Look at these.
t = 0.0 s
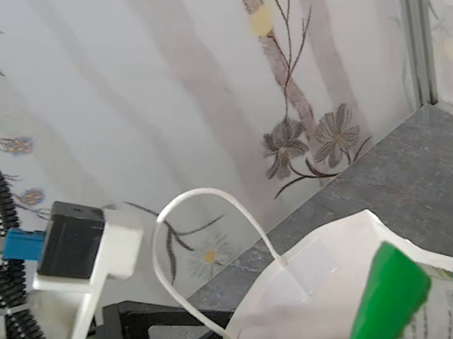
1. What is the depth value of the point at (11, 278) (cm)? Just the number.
25
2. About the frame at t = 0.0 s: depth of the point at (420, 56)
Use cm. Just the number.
71
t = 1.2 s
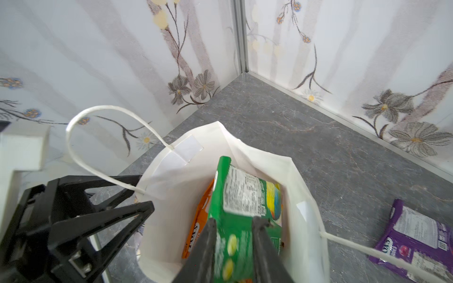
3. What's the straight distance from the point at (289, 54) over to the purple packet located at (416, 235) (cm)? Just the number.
52
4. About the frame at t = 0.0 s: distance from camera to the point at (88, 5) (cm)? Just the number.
51
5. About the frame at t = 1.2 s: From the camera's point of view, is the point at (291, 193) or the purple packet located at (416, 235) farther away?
purple packet located at (416, 235)
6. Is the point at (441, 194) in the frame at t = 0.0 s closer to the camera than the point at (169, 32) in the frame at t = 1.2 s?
No.
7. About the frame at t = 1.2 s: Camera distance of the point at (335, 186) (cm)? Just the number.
41
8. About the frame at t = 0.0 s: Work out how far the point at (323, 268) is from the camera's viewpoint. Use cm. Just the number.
34
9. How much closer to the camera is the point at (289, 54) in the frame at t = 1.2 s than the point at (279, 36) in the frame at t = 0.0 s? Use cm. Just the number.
8
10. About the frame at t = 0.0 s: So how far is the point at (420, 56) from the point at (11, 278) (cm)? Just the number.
69
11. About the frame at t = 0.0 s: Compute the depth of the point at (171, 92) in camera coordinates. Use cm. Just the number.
59
